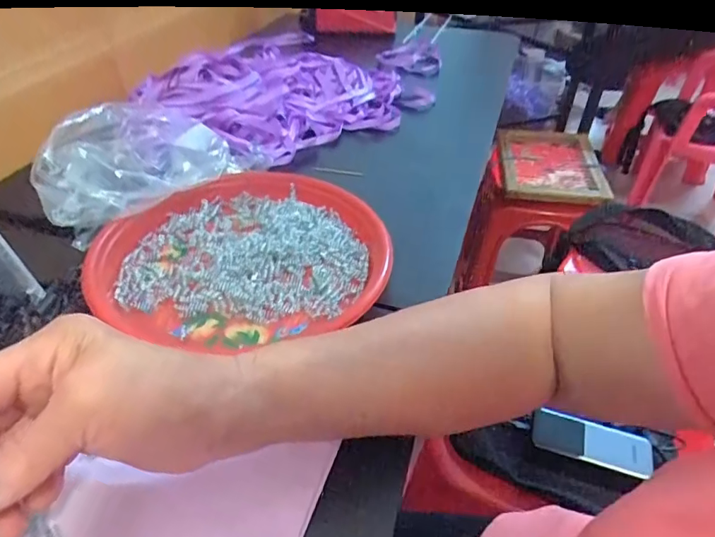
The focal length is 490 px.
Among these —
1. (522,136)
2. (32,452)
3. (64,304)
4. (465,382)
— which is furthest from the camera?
(522,136)

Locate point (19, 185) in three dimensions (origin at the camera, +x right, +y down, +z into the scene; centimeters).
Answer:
(-30.3, -7.4, 44.0)

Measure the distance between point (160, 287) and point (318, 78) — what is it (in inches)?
15.26

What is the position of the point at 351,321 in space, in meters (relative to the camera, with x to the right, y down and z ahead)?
(-0.005, 0.040, 0.369)

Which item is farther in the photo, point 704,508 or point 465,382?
point 465,382

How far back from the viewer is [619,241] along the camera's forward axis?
36.05 inches

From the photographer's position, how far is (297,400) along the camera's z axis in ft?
0.820

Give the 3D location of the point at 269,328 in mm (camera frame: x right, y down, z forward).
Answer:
(-66, 45, 368)

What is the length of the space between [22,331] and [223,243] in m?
0.161

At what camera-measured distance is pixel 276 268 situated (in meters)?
0.408

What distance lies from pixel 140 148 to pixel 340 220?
0.233m

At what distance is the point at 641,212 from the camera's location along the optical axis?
0.919 m

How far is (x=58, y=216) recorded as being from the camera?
0.416 meters

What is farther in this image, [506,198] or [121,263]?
[506,198]

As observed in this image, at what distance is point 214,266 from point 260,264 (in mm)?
37

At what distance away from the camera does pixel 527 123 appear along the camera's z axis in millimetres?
2333

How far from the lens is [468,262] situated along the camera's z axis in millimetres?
1254

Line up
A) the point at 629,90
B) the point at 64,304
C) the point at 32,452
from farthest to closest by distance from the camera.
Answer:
the point at 629,90 → the point at 64,304 → the point at 32,452

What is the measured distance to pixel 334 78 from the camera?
0.646m

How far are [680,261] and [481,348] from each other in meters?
0.117

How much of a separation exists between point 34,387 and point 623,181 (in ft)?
8.322

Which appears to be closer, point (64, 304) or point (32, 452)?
point (32, 452)

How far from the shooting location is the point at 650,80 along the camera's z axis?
228.6 centimetres
